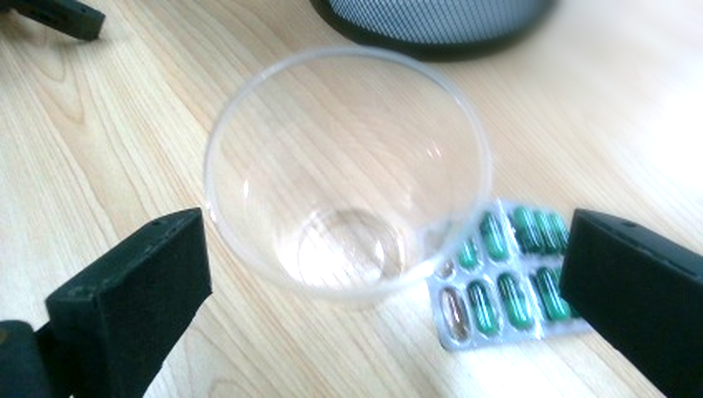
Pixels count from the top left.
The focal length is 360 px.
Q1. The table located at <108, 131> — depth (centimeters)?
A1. 20.9

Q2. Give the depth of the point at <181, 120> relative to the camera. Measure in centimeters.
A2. 21.1

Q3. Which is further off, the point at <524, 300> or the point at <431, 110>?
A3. point at <431, 110>

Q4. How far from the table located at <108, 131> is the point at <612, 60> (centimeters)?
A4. 30.8

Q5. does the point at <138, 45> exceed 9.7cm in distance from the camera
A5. Yes

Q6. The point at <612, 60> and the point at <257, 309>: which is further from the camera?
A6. point at <612, 60>

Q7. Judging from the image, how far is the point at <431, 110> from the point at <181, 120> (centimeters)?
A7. 14.6

